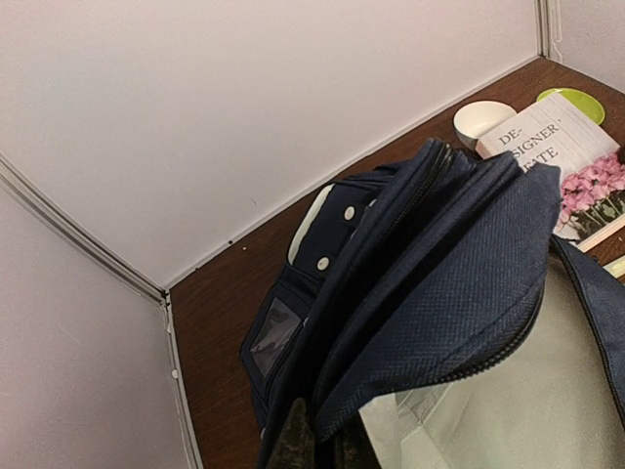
* **foreground pick, the spot at pixel (x=130, y=139) vs the spot at pixel (x=567, y=33):** spot at pixel (x=130, y=139)
* **real distance the spot at pixel (x=384, y=245) to the spot at pixel (x=567, y=33) (inches):** 38
* **the spot at pixel (x=467, y=212) → the spot at pixel (x=130, y=139) length (inches):** 22
* **measured depth of the spot at pixel (x=471, y=126) (inches):** 21
* **viewer distance to the spot at pixel (x=274, y=104) (inches):** 21
